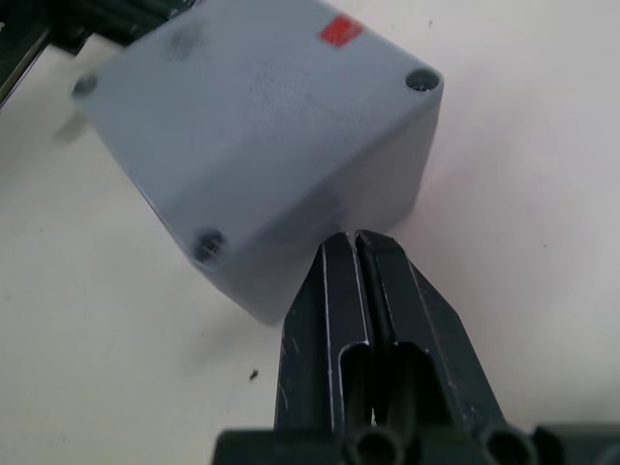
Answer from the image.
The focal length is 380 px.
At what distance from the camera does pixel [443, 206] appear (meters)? 0.126 m
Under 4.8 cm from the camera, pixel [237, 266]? No
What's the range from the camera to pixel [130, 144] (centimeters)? 8.9 cm
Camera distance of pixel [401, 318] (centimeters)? 6.5 cm
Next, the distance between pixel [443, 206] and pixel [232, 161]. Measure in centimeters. 7.6 cm
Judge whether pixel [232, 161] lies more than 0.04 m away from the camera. Yes
